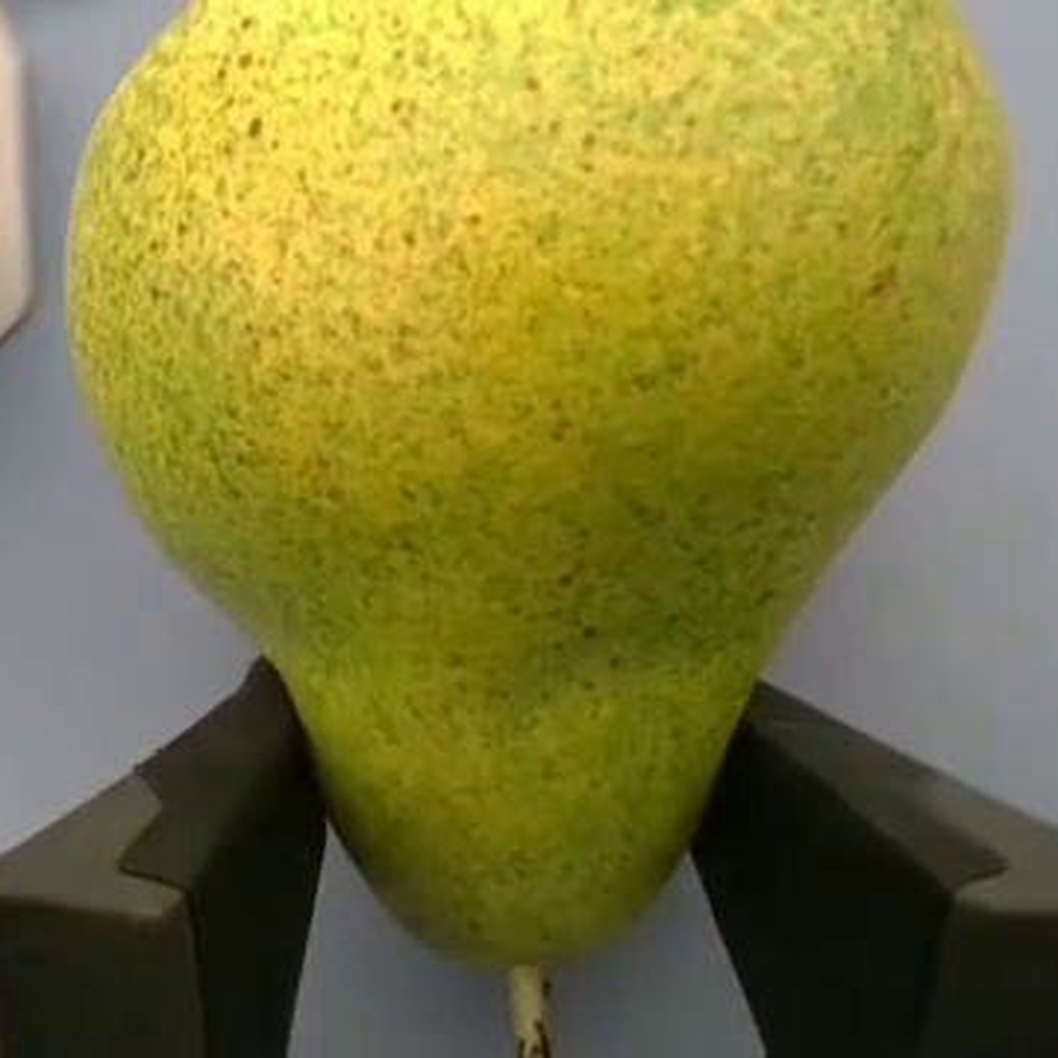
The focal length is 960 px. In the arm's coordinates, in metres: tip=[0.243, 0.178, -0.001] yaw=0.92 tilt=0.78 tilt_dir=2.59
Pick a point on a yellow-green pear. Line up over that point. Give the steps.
Yellow-green pear: at (545, 442)
Where the gripper would land: (492, 703)
Error right in the picture ≈ 0.005 m
Error up in the picture ≈ 0.004 m
Picture right, in the arm's axes = (cos(yaw), sin(yaw)) = (cos(0.92), sin(0.92)) = (0.606, 0.796)
Picture up, in the arm's axes = (-sin(yaw), cos(yaw)) = (-0.796, 0.606)
Move = error right × picture right + error up × picture up = 0.005 × (0.606, 0.796) + 0.004 × (-0.796, 0.606) = (0.000, 0.006) m
Target = tip + move = (0.243, 0.178) + (0.000, 0.006) = (0.243, 0.184) m
Distance to move = √(0.000² + 0.006²) = 0.006 m
Lined up already (within 0.02 m)? 0.006 < 0.02, so yes
